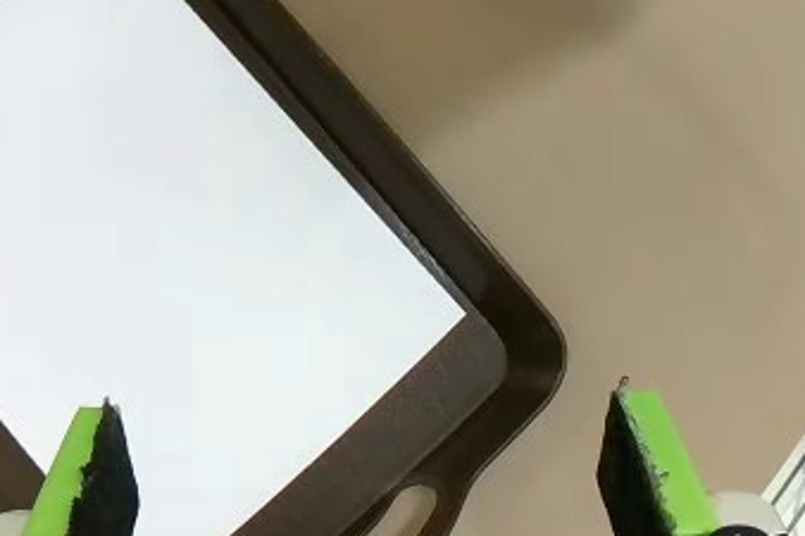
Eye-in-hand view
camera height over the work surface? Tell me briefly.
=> The lens's height over the work surface is 42.7 cm.
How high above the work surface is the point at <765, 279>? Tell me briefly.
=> The point at <765, 279> is 0.0 cm above the work surface.
